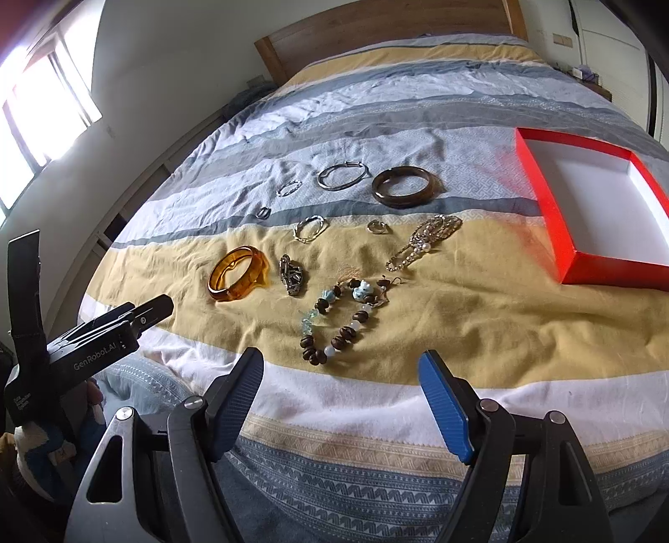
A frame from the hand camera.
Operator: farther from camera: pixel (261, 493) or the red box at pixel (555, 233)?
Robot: The red box at pixel (555, 233) is further away.
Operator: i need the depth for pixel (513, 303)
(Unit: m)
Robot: Around 0.159 meters.
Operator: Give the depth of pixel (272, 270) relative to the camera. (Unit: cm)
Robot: Roughly 26.3 centimeters.
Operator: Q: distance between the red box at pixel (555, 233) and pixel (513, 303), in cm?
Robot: About 7.3 centimeters apart.
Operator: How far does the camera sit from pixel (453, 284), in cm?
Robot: I'd say 18.9 centimeters.
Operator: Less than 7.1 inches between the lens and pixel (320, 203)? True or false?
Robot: False
